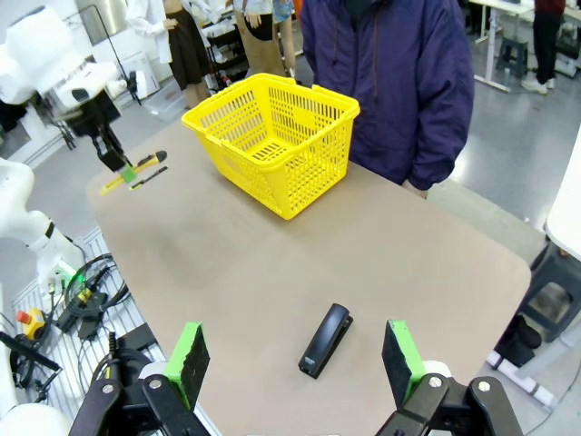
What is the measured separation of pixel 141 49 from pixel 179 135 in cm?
354.5

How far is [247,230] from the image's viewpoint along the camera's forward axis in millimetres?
711

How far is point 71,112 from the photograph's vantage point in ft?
1.296

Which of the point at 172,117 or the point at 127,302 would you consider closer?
the point at 127,302

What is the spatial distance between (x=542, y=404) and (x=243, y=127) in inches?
61.73

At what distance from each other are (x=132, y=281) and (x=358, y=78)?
0.676 meters

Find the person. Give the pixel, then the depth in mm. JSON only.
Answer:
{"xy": [390, 74], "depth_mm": 600}

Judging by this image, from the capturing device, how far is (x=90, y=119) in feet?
1.366

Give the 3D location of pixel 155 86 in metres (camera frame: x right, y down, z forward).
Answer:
(-1.746, -1.816, 3.768)

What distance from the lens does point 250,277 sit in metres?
0.630

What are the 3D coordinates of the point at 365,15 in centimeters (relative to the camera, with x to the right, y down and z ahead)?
(15.2, -42.6, 55.9)

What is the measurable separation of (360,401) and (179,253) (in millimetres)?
485

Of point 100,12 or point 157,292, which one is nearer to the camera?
point 157,292

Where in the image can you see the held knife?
[143,163]

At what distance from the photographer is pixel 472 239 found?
58.3 centimetres

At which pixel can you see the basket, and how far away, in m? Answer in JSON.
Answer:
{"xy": [300, 173], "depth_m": 0.618}

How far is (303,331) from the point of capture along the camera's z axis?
21.09 inches

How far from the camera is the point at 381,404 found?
430 millimetres

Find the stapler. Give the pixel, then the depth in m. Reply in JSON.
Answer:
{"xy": [327, 339], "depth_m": 0.471}

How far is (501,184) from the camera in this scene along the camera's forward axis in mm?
1812

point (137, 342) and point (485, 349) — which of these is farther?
point (137, 342)
